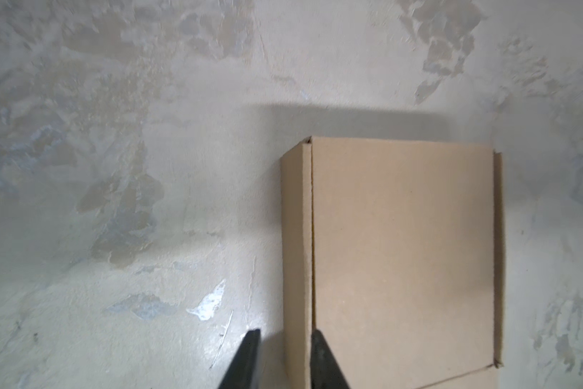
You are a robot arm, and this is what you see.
Aim at the box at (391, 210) image vertical direction: up
the box approach depth from the gripper tips: 0.071 m
required lateral move for the box: right
